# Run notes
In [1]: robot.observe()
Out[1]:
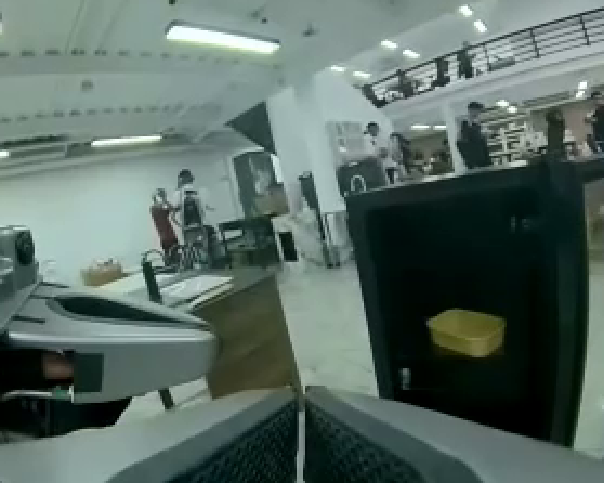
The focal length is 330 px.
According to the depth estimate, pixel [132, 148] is 5.15 m from the camera.
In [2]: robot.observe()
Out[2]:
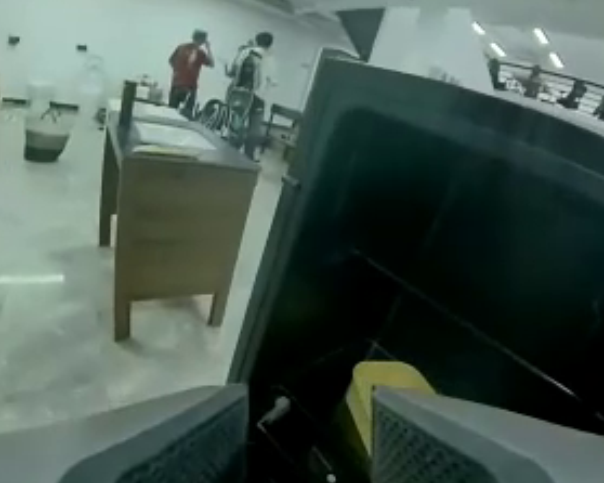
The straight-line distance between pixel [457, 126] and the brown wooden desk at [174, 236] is 1.05 m.
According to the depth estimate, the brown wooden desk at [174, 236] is 1.09 m from the camera.
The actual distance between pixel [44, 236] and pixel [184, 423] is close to 2.06 m.
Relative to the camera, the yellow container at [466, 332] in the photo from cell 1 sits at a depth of 0.68 m.
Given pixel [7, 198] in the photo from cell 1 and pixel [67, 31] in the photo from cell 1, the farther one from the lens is pixel [7, 198] in the photo from cell 1.
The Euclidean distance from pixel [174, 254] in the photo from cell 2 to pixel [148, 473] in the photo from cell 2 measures 1.13 m.
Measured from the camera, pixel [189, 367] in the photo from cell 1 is 0.15 m away.
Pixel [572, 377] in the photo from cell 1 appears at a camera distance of 0.44 m.
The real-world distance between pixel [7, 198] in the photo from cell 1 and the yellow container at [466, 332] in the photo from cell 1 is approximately 6.20 m.
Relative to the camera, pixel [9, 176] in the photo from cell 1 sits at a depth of 4.16 m.
